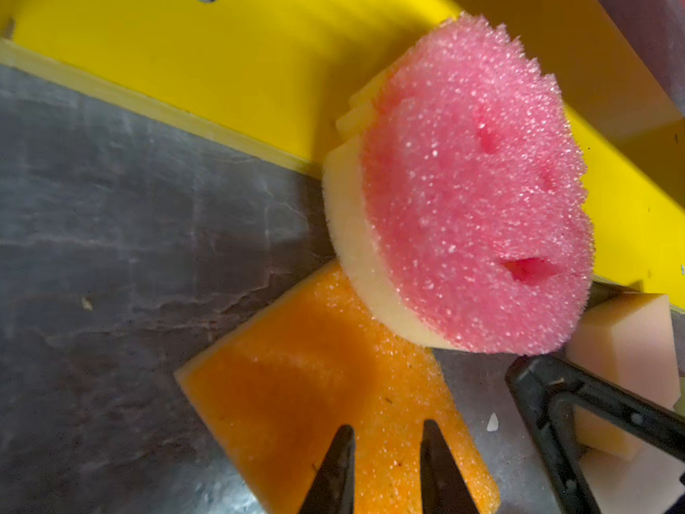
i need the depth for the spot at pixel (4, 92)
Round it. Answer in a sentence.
The scene depth at the spot at pixel (4, 92) is 9 centimetres.
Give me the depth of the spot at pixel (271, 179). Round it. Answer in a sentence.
The z-distance from the camera to the spot at pixel (271, 179) is 12 centimetres.
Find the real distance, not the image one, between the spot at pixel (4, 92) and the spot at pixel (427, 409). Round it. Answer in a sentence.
From the spot at pixel (4, 92) to the spot at pixel (427, 409) it is 14 centimetres.
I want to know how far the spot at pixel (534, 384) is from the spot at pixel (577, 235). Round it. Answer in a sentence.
The distance from the spot at pixel (534, 384) to the spot at pixel (577, 235) is 5 centimetres.
